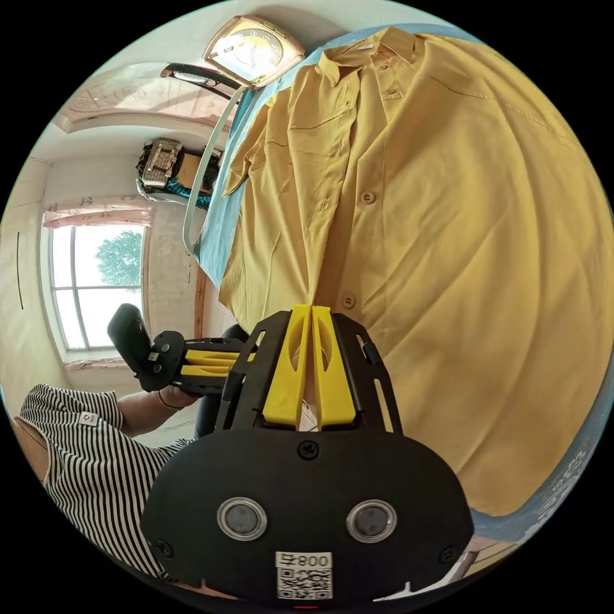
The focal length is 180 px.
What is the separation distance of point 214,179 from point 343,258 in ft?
6.44

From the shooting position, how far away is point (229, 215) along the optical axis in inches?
15.65

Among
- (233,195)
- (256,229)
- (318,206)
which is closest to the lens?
(318,206)

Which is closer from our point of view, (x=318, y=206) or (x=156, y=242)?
(x=318, y=206)

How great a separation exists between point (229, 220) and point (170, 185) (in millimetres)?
1702

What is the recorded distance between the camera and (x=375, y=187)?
0.13m

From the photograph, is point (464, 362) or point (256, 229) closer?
point (464, 362)

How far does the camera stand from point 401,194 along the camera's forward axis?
0.402 ft

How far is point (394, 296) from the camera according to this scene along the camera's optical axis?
134 mm

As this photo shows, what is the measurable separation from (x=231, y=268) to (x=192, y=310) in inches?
110.43

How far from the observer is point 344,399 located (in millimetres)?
65

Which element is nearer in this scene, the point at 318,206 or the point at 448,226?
the point at 448,226

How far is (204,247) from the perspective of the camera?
554 millimetres

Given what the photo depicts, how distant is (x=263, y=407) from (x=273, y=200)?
10.64 inches

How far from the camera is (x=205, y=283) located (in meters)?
2.57

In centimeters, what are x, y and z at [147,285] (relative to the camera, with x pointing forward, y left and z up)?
(189.8, 220.5, 35.9)

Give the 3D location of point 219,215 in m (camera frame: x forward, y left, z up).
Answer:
(0.462, 0.263, 0.291)

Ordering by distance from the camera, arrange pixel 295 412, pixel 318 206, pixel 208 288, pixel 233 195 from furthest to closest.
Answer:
pixel 208 288
pixel 233 195
pixel 318 206
pixel 295 412

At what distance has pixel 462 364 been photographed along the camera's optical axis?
0.09 m

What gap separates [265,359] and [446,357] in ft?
0.39

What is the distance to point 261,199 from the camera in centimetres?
25.9

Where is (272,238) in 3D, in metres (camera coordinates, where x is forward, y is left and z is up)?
(0.242, 0.048, 0.104)

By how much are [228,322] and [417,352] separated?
1993 mm
